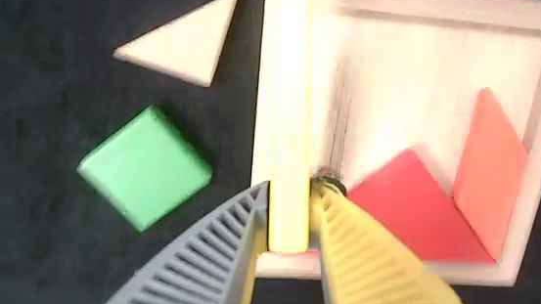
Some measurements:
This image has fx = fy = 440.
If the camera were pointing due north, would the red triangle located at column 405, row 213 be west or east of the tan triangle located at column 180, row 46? East
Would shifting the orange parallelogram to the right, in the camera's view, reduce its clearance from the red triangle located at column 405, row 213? No
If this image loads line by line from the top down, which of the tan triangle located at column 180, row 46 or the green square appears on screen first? The tan triangle
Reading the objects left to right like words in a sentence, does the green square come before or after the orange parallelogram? Before
